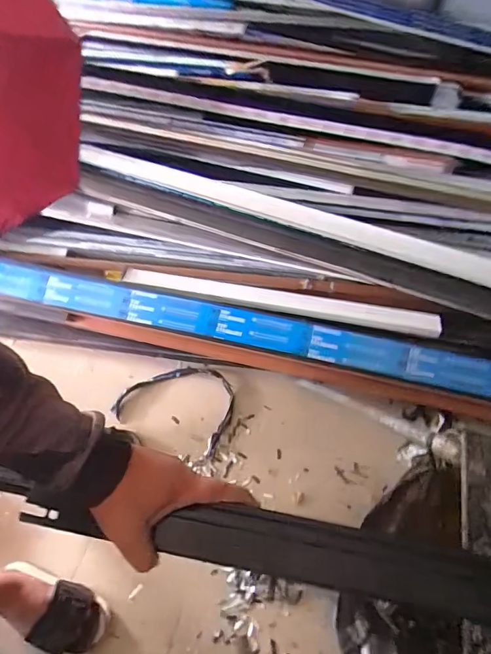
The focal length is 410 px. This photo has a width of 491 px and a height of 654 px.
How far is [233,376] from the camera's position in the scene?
111.5cm

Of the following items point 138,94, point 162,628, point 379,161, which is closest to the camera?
point 162,628

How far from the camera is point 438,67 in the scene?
1341 mm

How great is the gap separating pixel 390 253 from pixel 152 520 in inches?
34.75

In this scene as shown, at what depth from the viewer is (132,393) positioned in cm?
111.0

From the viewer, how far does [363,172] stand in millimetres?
1182

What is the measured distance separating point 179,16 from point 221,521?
1.791 metres

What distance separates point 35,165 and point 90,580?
1.058m

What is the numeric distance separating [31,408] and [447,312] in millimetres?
977

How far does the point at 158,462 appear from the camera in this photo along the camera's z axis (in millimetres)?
403

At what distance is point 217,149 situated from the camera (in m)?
1.244

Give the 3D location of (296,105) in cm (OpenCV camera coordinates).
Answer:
(15.7, -67.7, 126.7)

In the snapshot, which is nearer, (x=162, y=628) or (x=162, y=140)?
(x=162, y=628)

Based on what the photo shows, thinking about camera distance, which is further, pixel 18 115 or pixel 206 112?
pixel 206 112

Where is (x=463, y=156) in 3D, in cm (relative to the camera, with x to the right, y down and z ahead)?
(61.0, -47.6, 115.8)

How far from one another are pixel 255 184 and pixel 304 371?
1.903 feet

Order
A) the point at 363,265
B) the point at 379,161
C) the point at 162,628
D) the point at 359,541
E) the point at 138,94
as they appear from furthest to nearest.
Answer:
1. the point at 138,94
2. the point at 379,161
3. the point at 363,265
4. the point at 162,628
5. the point at 359,541

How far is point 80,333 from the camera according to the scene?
112.8 cm

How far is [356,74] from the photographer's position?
132.6 centimetres

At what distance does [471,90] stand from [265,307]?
3.207 feet

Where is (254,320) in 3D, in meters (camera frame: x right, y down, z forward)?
(0.024, -0.017, 1.028)

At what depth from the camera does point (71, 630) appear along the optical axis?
2.743ft
